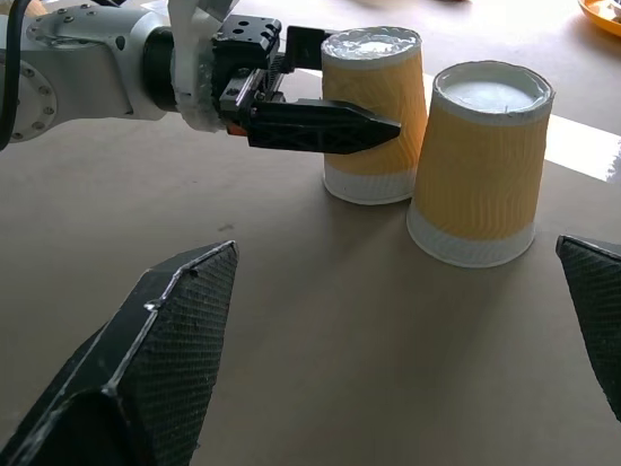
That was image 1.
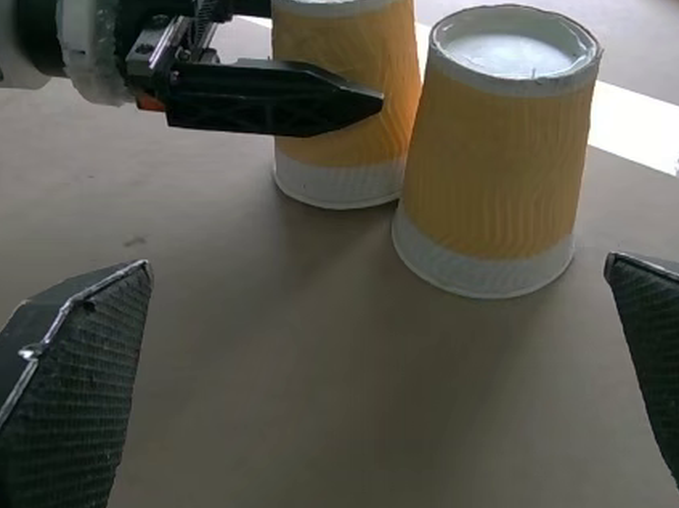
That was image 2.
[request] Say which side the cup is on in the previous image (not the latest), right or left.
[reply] right
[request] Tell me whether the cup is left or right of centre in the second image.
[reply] right
